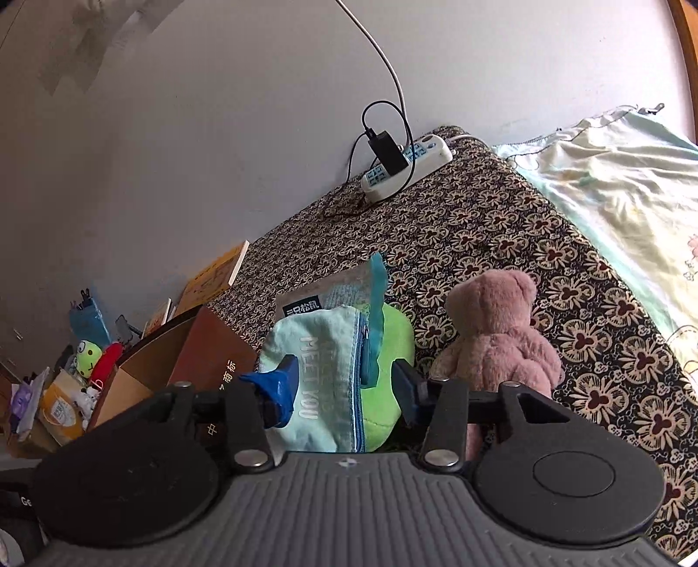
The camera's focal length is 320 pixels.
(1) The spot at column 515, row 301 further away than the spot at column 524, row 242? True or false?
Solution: False
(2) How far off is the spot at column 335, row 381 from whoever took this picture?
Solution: It's about 20.0 cm away.
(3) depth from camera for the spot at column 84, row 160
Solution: Approximately 62.7 cm.
